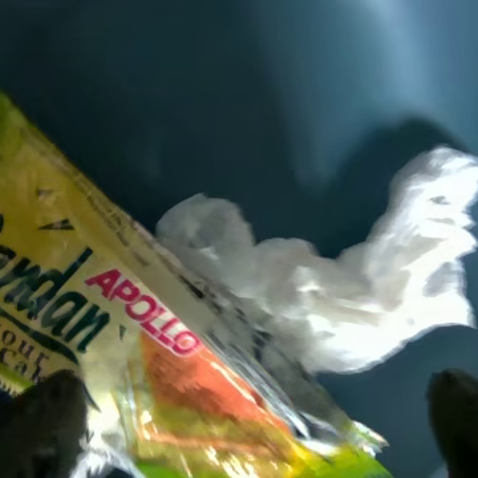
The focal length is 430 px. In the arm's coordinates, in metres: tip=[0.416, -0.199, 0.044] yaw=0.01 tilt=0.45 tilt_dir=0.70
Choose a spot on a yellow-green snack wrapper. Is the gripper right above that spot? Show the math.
Yellow-green snack wrapper: pixel (25, 263)
Spot straight below the gripper: (241, 381)
Gap right in the picture ~ -0.045 m
Gap up in the picture ~ 0.027 m
Picture right, in the arm's axes = (cos(yaw), sin(yaw)) = (cos(0.01), sin(0.01)) = (1.000, 0.010)
Picture up, in the arm's axes = (-sin(yaw), cos(yaw)) = (-0.010, 1.000)
Move = gap right * picture right + gap up * picture up = -0.045 * (1.000, 0.010) + 0.027 * (-0.010, 1.000) = (-0.045, 0.027) m
Goal = tip + move = (0.416, -0.199) + (-0.045, 0.027) = (0.371, -0.172) m
Length of the move = sqrt((-0.045)**2 + 0.027**2) = 0.052 m
Lined up (within 0.02 m)? 0.052 >= 0.02, so no
